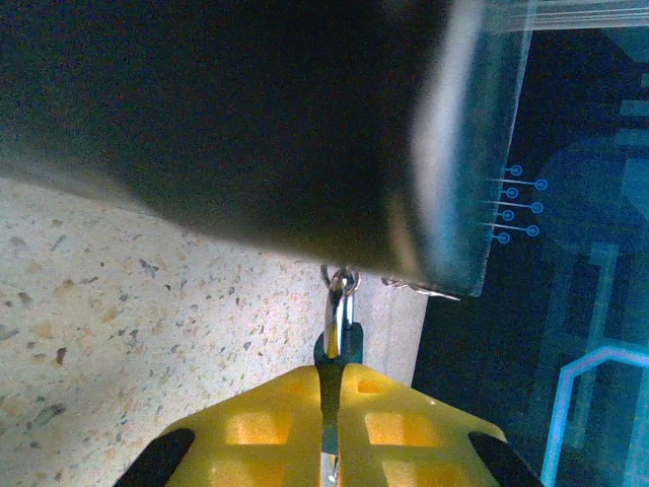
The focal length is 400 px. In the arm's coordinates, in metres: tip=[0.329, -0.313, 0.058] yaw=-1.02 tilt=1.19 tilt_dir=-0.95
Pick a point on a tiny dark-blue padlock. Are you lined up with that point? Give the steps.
Tiny dark-blue padlock: at (339, 343)
Going straight down, the gripper lands at: (176, 340)
Offset right in the image ≈ 0.007 m
Offset up in the image ≈ 0.007 m
Image right, in the arm's axes = (cos(yaw), sin(yaw)) = (cos(-1.02), sin(-1.02)) = (0.523, -0.852)
Image up, in the arm's axes = (-sin(yaw), cos(yaw)) = (0.852, 0.523)
Move = offset right × image right + offset up × image up = 0.007 × (0.523, -0.852) + 0.007 × (0.852, 0.523) = (0.010, -0.002) m
Goal = tip + move = (0.329, -0.313) + (0.010, -0.002) = (0.339, -0.315) m
Length of the move = √(0.010² + (-0.002)²) = 0.010 m
Lined up (within 0.02 m)? 0.010 < 0.02, so yes
